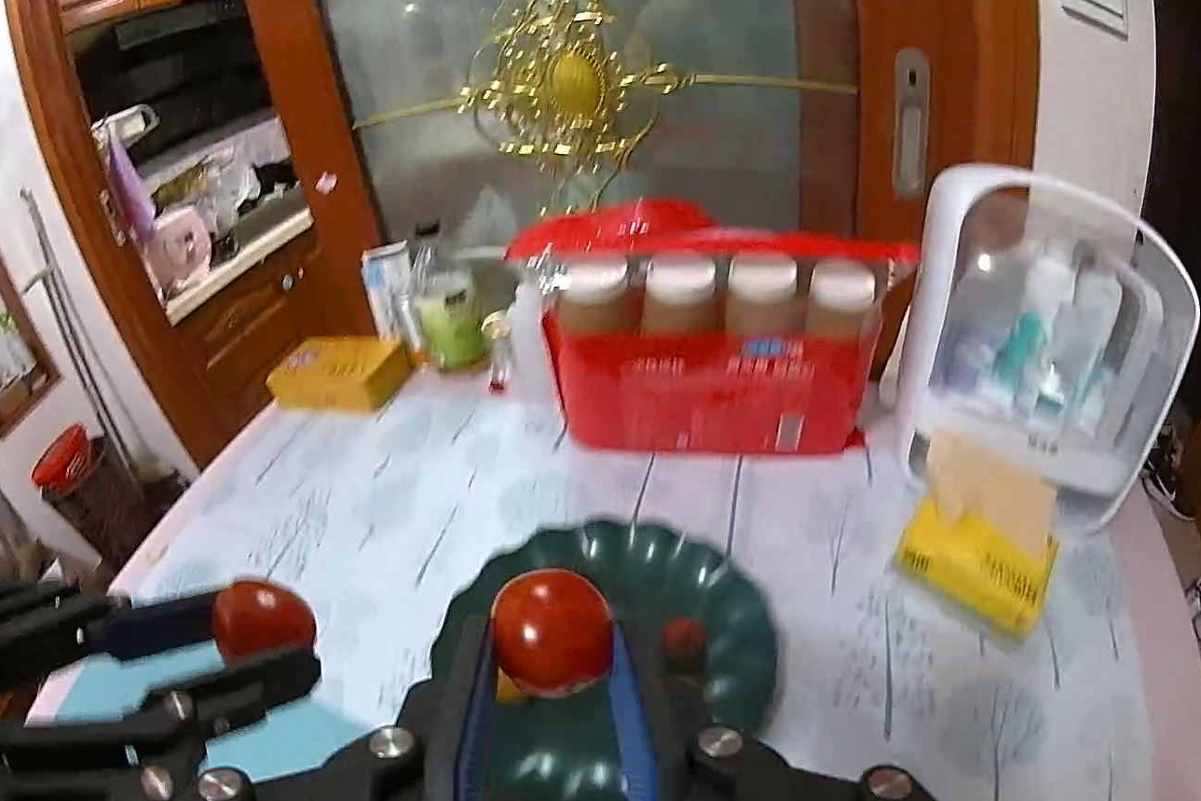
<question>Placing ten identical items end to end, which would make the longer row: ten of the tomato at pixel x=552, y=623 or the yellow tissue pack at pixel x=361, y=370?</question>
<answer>The yellow tissue pack</answer>
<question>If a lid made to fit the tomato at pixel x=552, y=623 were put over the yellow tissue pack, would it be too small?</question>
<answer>Yes</answer>
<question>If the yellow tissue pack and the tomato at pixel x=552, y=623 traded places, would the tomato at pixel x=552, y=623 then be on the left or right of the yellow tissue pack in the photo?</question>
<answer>Left</answer>
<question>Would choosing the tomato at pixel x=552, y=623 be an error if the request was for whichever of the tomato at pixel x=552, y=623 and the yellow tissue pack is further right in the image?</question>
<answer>No</answer>
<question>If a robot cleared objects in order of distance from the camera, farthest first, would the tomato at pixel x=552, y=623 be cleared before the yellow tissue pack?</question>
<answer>No</answer>
